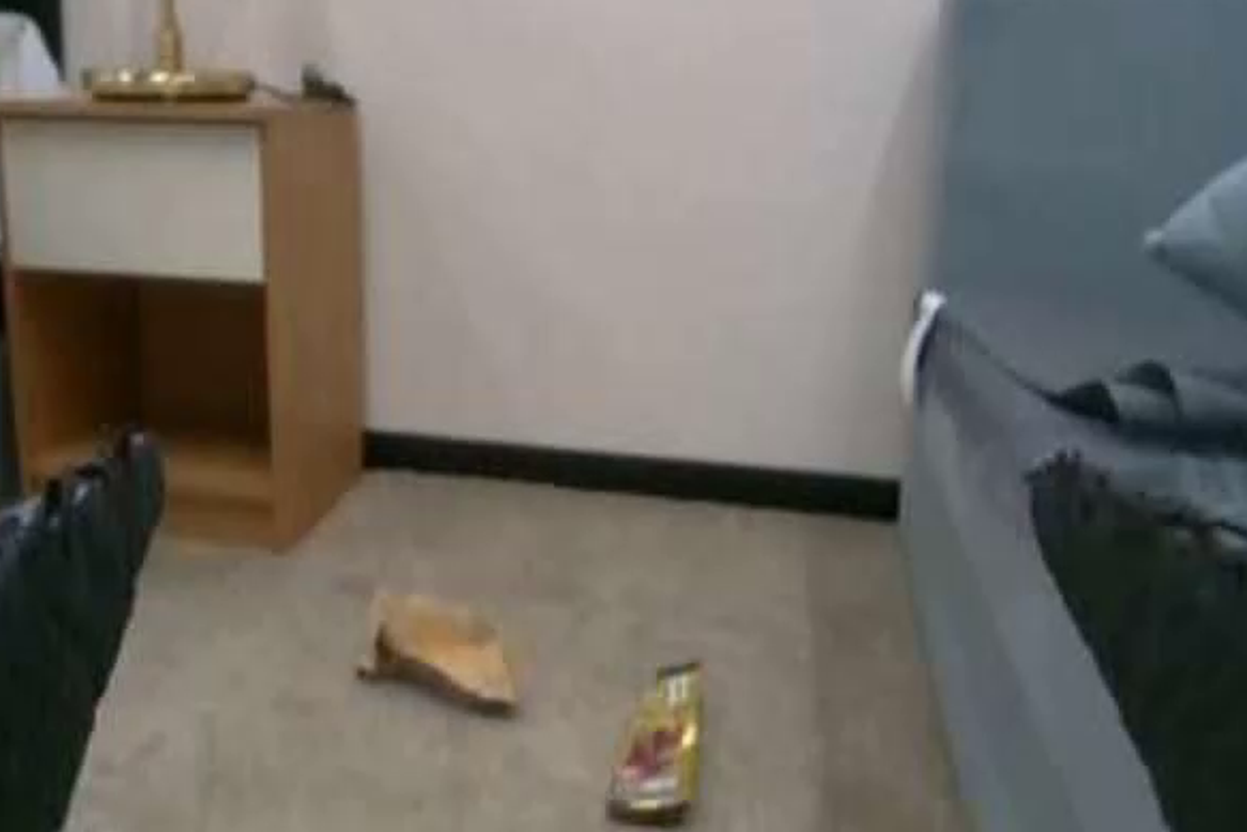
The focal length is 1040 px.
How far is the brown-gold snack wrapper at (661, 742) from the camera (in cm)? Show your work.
Actual size: about 7.4 cm
Edges: (622, 740), (699, 745)
Size in pixels = sqrt((699 - 622)^2 + (745 - 740)^2) = 77 px
Distance from the camera = focal length * actual size / size in pixels = 1040 * 7.4 / 77 = 99.9 cm
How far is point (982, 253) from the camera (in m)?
1.30
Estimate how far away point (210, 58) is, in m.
1.66
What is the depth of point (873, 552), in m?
1.45
